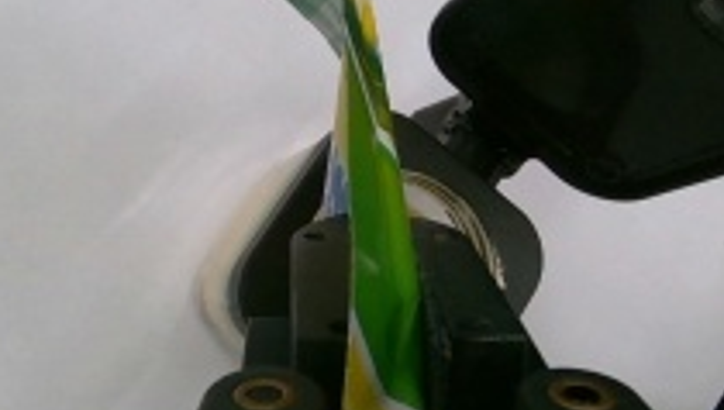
Do you have the lid in sight? -> yes
Depth check: which is nearer the camera, the spot at column 636, row 346 or the spot at column 256, row 167? -> Closer: the spot at column 256, row 167
